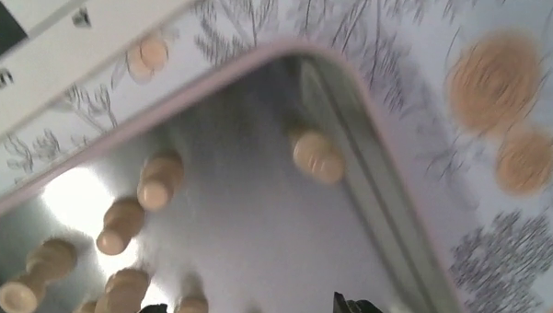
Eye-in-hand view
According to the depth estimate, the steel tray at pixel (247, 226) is 16.8cm from the camera.
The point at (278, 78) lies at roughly 15.5cm from the camera.
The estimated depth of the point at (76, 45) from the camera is 14.2cm.
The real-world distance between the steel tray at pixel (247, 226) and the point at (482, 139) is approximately 10.8cm.
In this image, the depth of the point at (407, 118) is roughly 16.9cm.
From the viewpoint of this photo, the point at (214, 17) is 14.8cm away.
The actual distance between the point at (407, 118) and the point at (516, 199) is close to 6.9cm.
